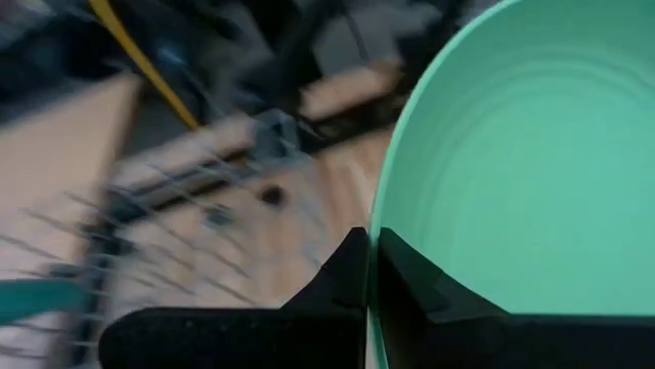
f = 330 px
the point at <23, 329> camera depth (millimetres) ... 536
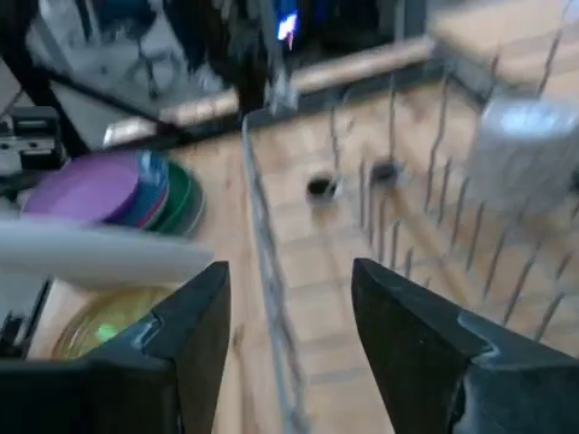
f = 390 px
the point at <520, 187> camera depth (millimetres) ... 420
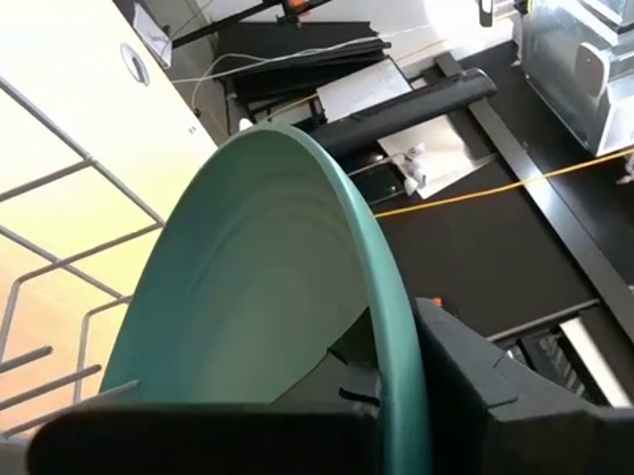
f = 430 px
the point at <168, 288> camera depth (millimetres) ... 219
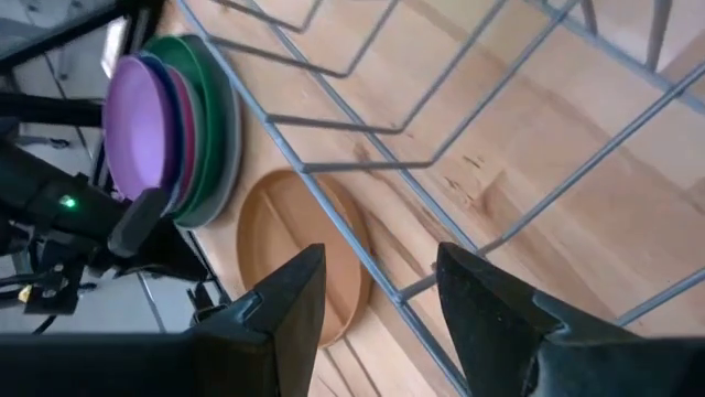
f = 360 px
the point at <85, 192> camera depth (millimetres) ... 313
